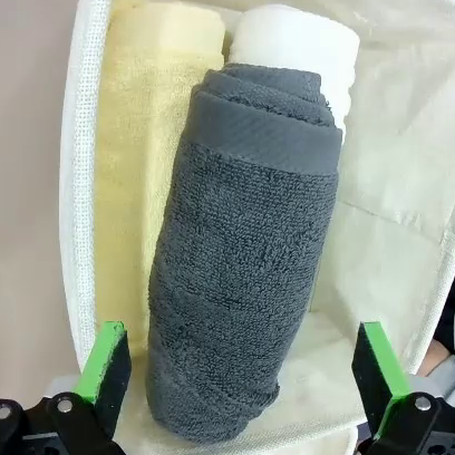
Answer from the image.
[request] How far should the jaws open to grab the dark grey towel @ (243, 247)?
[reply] 2.9in
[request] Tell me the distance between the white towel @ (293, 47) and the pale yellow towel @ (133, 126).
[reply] 4.0in
